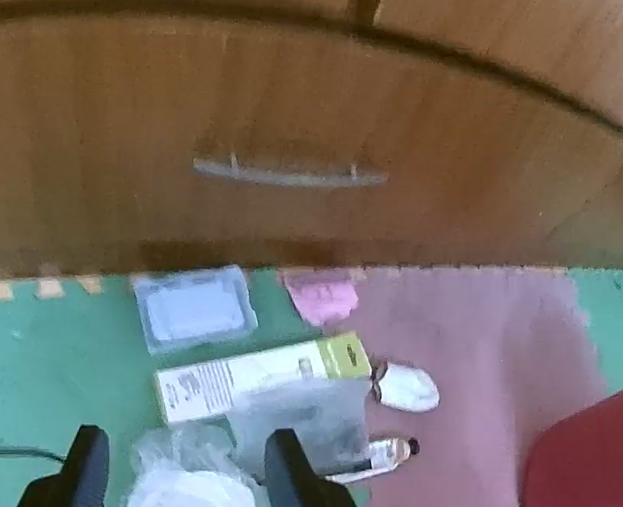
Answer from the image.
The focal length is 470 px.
Relative to the camera, the point at x=36, y=445 sits at a depth of 14.2 in.
In terms of distance to the camera, between the white-and-green box at x=257, y=382 and the point at x=518, y=91 the larger belongs to the white-and-green box at x=257, y=382.
The straight-line distance between the white tissue at x=410, y=390 and the drawer handle at x=290, y=178 is 11.6 in.
Along the optical axis, the white tissue at x=410, y=390 is offset behind the point at x=256, y=449 by 3.8 in.
Along the camera's viewing axis, the drawer handle at x=290, y=178 is 13.4 in out.
From where the picture was taken, the point at x=562, y=436 is about 20.3 in away.
Looking through the camera, the point at x=488, y=176 is about 16.7 in away.
